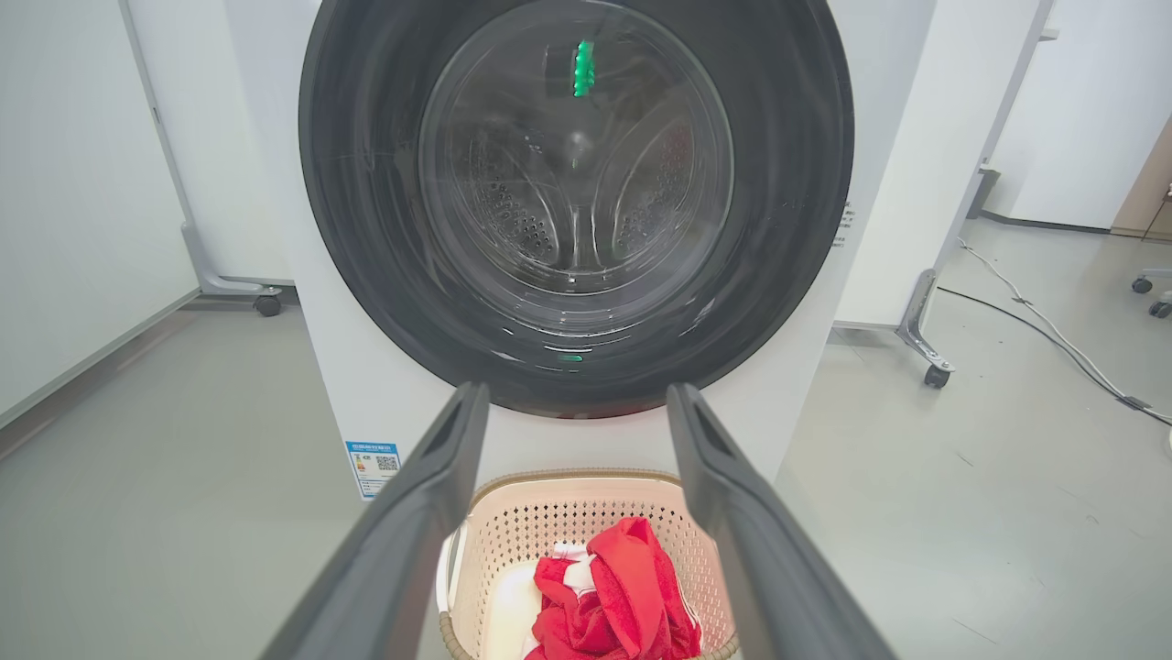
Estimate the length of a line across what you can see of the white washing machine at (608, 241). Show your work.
True span ≈ 55.7 cm
Endpoints: (285, 241), (858, 241)
Span in the image = 858 - 285 = 573 px
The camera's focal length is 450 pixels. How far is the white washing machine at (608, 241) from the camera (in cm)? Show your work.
Depth = focal length × true span / span in the image = 450 × 55.7 / 573 = 43.7 cm
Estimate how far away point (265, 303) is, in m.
1.07
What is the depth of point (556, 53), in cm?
38.2
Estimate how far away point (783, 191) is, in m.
0.39
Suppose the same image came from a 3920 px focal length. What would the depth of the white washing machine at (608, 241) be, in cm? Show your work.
Depth = focal length × true span / span in the image = 3920 × 55.7 / 573 = 381.1 cm
